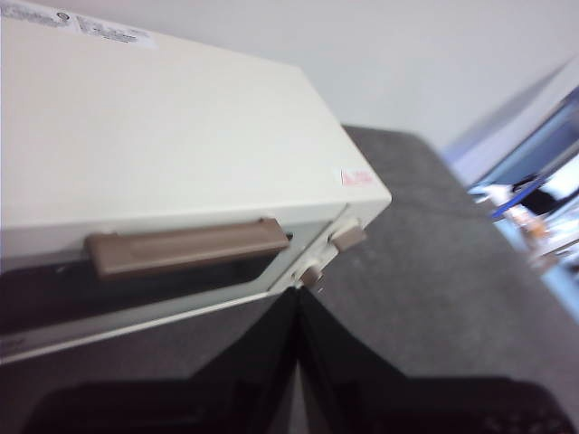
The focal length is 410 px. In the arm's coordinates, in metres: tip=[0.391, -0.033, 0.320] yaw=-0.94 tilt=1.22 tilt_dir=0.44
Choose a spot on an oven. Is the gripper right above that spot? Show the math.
Oven: at (172, 154)
Where the gripper would land: (201, 429)
Error right in the picture ≈ -0.052 m
Error up in the picture ≈ 0.172 m
Picture right, in the arm's axes = (cos(yaw), sin(yaw)) = (cos(-0.94), sin(-0.94)) = (0.590, -0.808)
Picture up, in the arm's axes = (-sin(yaw), cos(yaw)) = (0.808, 0.590)
Move = error right × picture right + error up × picture up = -0.052 × (0.590, -0.808) + 0.172 × (0.808, 0.590) = (0.108, 0.143) m
Goal = tip + move = (0.391, -0.033) + (0.108, 0.143) = (0.499, 0.110) m
Distance to move = √(0.108² + 0.143²) = 0.179 m
Lined up (within 0.02 m)? 0.179 ≥ 0.02, so no
